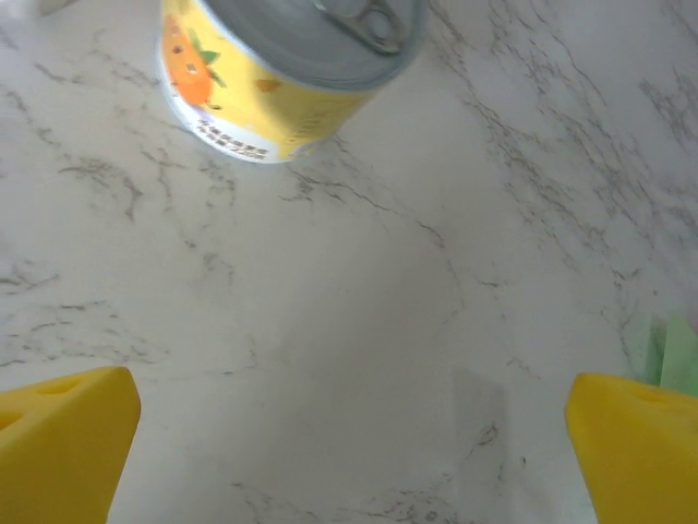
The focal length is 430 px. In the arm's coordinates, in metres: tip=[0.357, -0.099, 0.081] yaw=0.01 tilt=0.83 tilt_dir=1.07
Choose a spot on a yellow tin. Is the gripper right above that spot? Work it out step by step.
Yellow tin: at (286, 76)
Spot straight below the gripper: (263, 371)
Error right in the picture ≈ -0.015 m (measured in the arm's xy plane; from this camera angle, the point appears right of the landing spot)
Error up in the picture ≈ 0.078 m
Picture right, in the arm's axes = (cos(yaw), sin(yaw)) = (cos(0.01), sin(0.01)) = (1.000, 0.010)
Picture up, in the arm's axes = (-sin(yaw), cos(yaw)) = (-0.010, 1.000)
Move = error right · picture right + error up · picture up = -0.015 · (1.000, 0.010) + 0.078 · (-0.010, 1.000) = (-0.016, 0.078) m
Target = tip + move = (0.357, -0.099) + (-0.016, 0.078) = (0.341, -0.021) m
Length of the move = √((-0.016)² + 0.078²) = 0.080 m
Lined up (within 0.02 m)? 0.080 ≥ 0.02, so no
